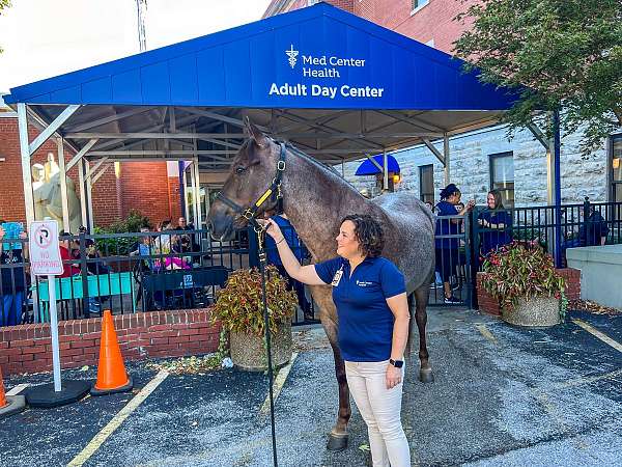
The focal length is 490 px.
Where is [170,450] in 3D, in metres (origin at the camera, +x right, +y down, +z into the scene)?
(-1.06, 1.65, 3.74)

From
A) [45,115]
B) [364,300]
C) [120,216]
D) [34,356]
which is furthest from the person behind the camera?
[120,216]

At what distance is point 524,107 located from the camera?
735cm

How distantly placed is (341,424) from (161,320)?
123 inches

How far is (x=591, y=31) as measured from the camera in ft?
20.1

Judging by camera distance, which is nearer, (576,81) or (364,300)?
(364,300)

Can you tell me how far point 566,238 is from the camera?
833 cm

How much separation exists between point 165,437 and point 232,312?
1.67 meters

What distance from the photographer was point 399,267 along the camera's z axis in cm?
383

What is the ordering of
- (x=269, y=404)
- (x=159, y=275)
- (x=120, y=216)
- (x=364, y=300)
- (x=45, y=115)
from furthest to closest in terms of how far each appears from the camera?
1. (x=120, y=216)
2. (x=45, y=115)
3. (x=159, y=275)
4. (x=269, y=404)
5. (x=364, y=300)

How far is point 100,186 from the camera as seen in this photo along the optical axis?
18.2m

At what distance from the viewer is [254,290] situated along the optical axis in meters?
5.48

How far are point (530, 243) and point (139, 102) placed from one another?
588 cm

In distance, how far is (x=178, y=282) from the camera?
6.82 meters

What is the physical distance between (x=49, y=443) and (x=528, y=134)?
42.8 ft

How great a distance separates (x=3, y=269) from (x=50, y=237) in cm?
186

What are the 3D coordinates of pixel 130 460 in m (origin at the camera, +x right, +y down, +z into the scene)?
(-1.33, 1.67, 3.64)

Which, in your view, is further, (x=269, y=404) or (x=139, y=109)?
(x=139, y=109)

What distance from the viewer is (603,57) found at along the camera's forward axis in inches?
252

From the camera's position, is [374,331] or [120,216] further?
[120,216]

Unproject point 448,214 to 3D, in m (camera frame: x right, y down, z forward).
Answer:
(2.28, -0.32, 8.18)

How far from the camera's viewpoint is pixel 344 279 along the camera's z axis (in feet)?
9.36

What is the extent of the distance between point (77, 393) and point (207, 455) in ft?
6.24
